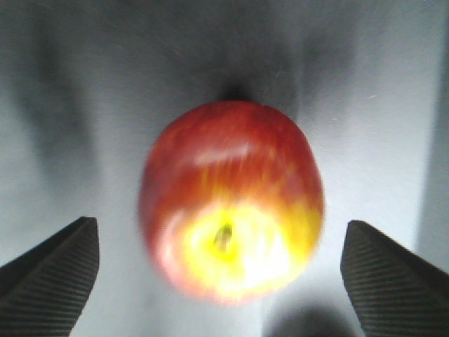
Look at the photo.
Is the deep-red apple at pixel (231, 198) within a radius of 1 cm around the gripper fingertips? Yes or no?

no

